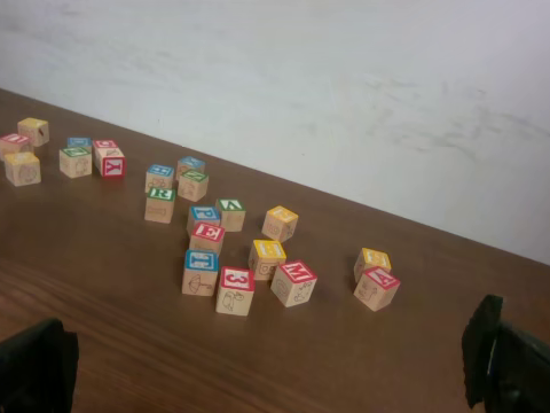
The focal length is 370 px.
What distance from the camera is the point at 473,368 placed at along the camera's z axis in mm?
91

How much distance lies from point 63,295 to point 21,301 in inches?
1.24

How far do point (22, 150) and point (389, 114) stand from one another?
1.680 ft

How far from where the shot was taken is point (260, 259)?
379mm

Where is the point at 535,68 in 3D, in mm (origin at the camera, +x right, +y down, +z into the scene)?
(341, -181, 505)

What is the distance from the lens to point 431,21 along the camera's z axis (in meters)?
0.51

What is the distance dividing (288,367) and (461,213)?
42.7 centimetres

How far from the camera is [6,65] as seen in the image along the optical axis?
679mm

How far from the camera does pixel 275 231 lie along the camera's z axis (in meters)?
0.46

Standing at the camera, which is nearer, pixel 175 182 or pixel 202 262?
pixel 202 262

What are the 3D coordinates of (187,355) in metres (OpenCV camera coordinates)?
(-0.070, 0.118, 0.290)

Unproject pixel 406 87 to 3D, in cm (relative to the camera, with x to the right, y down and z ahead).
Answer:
(18.8, -17.0, 54.4)

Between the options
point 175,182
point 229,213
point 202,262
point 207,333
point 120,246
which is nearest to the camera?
point 207,333

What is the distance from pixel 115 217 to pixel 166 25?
0.34 m

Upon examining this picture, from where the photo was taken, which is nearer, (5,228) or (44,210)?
(5,228)

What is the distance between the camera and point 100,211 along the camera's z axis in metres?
0.43

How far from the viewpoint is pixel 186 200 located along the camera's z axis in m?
0.50

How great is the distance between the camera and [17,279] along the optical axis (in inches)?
12.16

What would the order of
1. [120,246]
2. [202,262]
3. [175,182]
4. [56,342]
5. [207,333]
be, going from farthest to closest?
[175,182] > [120,246] > [202,262] > [207,333] > [56,342]

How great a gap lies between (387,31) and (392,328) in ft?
1.28

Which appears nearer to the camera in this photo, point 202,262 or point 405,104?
point 202,262

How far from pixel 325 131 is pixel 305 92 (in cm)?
6.9

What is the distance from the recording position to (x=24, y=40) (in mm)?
649
